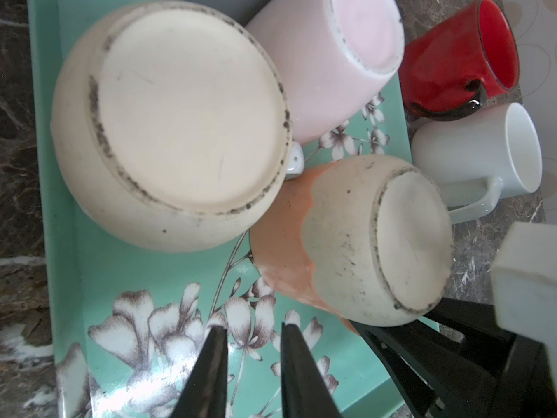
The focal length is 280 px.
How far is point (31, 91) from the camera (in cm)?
14.8
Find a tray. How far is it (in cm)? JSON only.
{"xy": [134, 301], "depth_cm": 15.7}
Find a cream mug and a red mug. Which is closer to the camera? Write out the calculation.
Cream mug: at (170, 120), depth ≈ 8.4 cm
Red mug: at (461, 65), depth ≈ 26.0 cm
Depths: 8.4 < 26.0
Closer: cream mug
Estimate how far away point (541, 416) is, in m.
0.117
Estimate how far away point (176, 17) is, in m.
0.088
